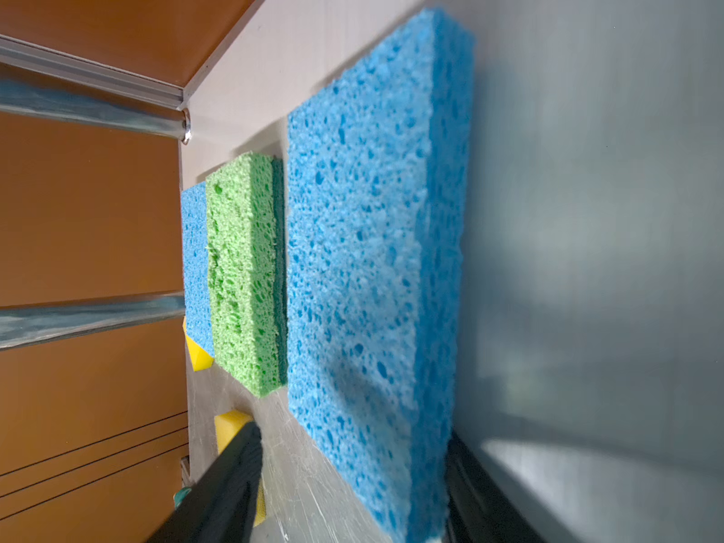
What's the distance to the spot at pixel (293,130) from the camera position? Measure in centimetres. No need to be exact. 12 centimetres
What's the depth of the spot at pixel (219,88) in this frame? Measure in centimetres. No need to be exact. 21 centimetres
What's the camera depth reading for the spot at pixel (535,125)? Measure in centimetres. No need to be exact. 7 centimetres
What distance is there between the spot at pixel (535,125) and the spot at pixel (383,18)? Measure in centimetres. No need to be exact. 7 centimetres
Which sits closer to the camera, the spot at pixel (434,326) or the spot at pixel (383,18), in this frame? The spot at pixel (434,326)
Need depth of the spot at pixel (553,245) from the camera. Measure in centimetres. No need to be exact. 7 centimetres
